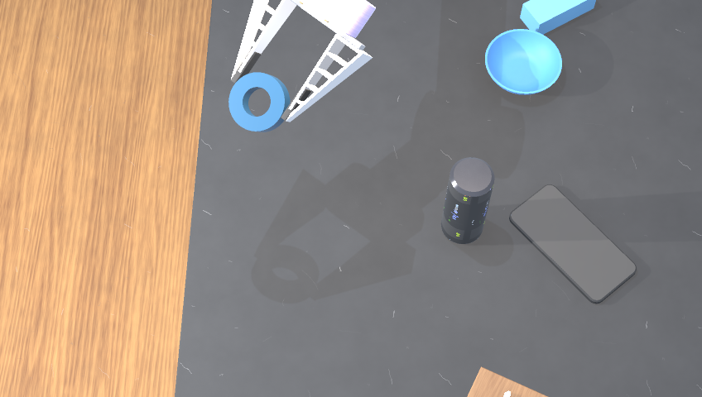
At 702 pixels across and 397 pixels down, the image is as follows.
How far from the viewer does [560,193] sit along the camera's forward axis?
6.200ft

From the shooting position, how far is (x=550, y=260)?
1848mm

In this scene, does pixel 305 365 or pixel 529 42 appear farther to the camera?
pixel 529 42

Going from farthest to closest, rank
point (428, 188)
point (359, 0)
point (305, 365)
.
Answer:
1. point (428, 188)
2. point (305, 365)
3. point (359, 0)

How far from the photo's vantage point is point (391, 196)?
6.200 feet

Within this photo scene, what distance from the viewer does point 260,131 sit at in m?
1.597

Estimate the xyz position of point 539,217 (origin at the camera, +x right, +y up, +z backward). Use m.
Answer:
(0.237, -0.024, -1.872)

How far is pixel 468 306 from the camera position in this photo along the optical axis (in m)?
1.821

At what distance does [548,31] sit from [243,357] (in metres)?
0.621

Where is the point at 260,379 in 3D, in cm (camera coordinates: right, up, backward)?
(-10.8, -21.5, -176.8)

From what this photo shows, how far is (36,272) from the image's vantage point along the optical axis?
8.160 ft

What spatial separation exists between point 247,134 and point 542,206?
39.0 centimetres

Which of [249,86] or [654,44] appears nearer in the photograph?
[249,86]

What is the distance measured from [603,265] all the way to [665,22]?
1.278 ft

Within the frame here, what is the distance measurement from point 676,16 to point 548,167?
30.7cm

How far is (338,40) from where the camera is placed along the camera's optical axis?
157.4 cm

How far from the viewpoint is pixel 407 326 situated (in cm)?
180.6

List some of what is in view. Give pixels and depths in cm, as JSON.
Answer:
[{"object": "bowl", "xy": [523, 61], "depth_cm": 198.8}, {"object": "can", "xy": [467, 200], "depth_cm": 175.5}]
